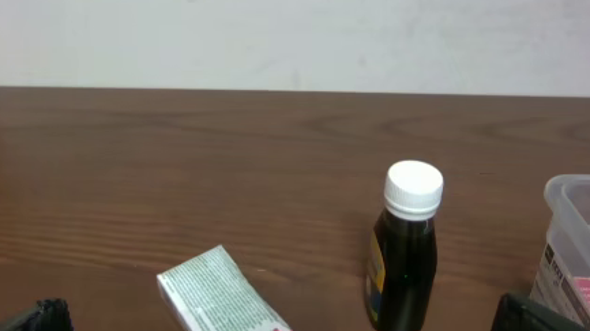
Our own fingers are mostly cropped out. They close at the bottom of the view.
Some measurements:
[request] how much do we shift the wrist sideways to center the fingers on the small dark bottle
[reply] Right: 7.2 centimetres
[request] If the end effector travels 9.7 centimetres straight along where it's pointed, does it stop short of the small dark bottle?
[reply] Yes
